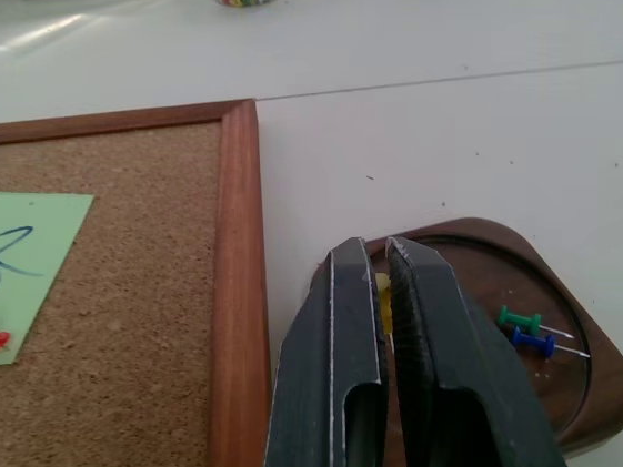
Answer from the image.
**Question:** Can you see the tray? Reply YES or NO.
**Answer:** YES

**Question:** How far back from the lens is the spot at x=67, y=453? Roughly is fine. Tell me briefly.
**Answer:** 13 centimetres.

